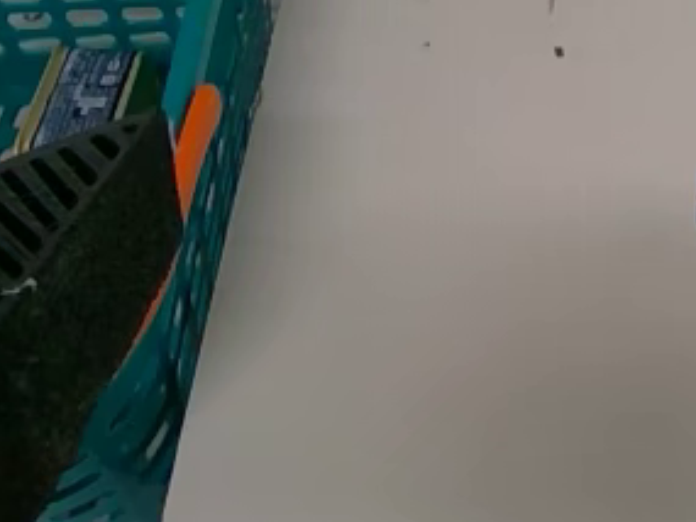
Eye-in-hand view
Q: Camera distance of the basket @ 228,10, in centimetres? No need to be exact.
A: 37cm
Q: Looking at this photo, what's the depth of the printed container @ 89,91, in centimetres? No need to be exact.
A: 55cm
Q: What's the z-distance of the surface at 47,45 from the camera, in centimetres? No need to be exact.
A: 62cm
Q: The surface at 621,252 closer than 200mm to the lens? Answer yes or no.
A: no
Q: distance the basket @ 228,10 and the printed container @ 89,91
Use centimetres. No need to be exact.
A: 20cm
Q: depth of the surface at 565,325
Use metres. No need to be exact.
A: 0.33m
